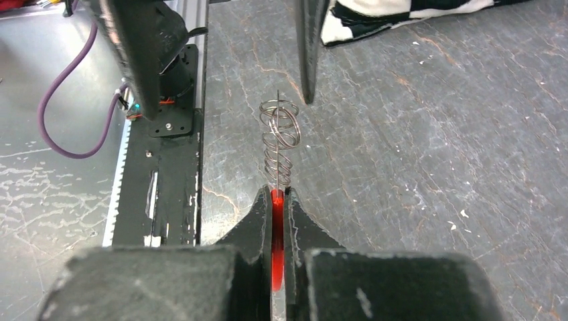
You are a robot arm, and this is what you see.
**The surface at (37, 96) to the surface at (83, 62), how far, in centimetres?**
Estimated: 9.9 cm.

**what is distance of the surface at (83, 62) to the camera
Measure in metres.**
0.544 m.

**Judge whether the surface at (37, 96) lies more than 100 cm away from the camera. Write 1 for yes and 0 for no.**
0

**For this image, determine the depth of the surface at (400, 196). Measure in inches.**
About 15.4 in from the camera.

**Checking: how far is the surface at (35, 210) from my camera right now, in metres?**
Around 0.414 m.

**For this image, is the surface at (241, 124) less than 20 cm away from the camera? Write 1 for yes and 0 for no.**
0

